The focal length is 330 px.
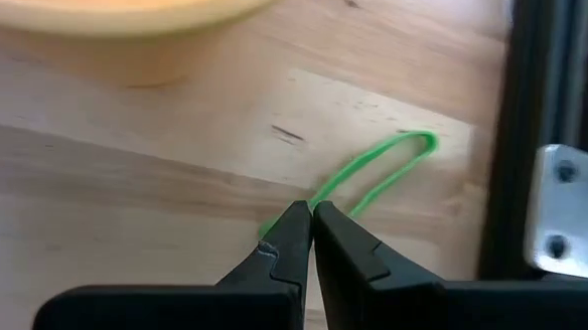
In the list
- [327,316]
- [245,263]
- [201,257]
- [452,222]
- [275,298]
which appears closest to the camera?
[275,298]

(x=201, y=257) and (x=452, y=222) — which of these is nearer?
(x=201, y=257)

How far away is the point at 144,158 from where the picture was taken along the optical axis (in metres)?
0.109

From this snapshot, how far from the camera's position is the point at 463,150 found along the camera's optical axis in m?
0.151

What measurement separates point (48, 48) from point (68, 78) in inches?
0.42

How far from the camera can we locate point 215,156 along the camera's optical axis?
11.6cm

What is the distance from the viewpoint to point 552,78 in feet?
0.484

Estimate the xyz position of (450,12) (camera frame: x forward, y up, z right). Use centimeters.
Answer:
(15.0, 7.0, 7.1)

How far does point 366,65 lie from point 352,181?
4.8 cm

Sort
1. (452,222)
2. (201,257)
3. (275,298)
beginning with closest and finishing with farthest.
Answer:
1. (275,298)
2. (201,257)
3. (452,222)

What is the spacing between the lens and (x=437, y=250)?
0.477 ft

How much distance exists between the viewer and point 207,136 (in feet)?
0.378

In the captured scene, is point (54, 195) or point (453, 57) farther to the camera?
point (453, 57)

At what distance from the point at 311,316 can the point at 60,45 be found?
0.419 ft

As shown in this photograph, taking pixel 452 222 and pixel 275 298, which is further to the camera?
pixel 452 222

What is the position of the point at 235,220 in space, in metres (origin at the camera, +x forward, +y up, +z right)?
(0.118, -0.020, -0.021)

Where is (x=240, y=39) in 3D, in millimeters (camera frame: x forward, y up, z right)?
(120, 46, -20)

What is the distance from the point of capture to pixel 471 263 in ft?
0.496

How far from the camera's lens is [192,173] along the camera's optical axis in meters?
0.113

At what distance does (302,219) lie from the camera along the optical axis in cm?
8.9

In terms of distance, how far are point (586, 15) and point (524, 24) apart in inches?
1.08

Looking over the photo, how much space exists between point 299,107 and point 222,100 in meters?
0.029

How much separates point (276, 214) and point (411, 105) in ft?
0.245
